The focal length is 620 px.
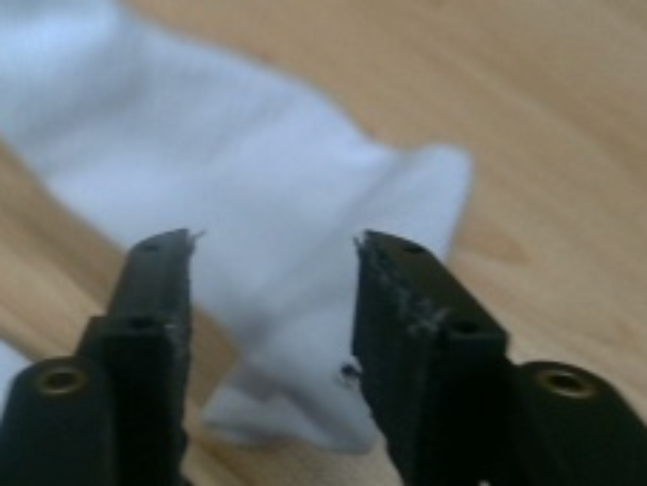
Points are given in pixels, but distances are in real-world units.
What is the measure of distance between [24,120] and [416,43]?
4.99 inches

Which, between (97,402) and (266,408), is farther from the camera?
(266,408)

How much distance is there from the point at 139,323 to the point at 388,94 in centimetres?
14.0

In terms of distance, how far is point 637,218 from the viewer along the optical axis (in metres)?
0.199

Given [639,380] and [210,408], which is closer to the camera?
[210,408]

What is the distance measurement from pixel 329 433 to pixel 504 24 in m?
0.155

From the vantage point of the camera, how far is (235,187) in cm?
16.1

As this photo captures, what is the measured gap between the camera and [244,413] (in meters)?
0.135

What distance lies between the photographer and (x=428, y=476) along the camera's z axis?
0.265 ft

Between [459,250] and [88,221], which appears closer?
[88,221]

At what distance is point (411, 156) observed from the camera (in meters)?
0.181

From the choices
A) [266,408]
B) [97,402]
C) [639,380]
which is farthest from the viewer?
[639,380]

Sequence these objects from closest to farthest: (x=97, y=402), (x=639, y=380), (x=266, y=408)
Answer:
(x=97, y=402) → (x=266, y=408) → (x=639, y=380)

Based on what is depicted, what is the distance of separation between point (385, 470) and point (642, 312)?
0.290ft

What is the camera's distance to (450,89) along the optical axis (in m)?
0.202

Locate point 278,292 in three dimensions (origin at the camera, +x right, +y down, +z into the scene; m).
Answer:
(-0.011, 0.012, 0.146)

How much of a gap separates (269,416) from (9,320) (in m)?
0.066

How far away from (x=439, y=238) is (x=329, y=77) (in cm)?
6.1

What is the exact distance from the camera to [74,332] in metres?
0.140

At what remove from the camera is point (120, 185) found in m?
0.150

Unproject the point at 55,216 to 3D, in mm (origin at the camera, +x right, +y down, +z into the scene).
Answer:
(-70, -7, 151)

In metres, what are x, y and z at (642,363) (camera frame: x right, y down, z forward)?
(0.083, 0.032, 0.179)

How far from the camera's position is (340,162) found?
0.569 feet
